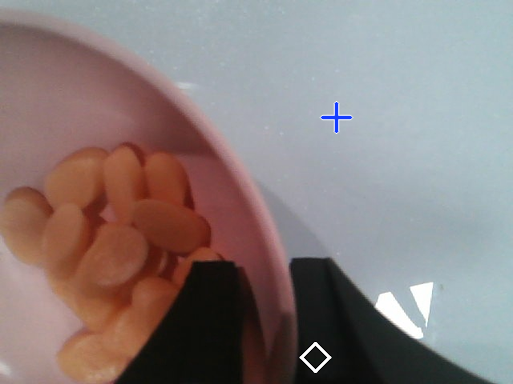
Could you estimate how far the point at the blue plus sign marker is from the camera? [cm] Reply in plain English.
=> That's 14.3 cm.
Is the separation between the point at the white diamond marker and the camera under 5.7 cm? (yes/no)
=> No.
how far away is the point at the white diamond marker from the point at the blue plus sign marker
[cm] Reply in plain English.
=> Around 8.9 cm.
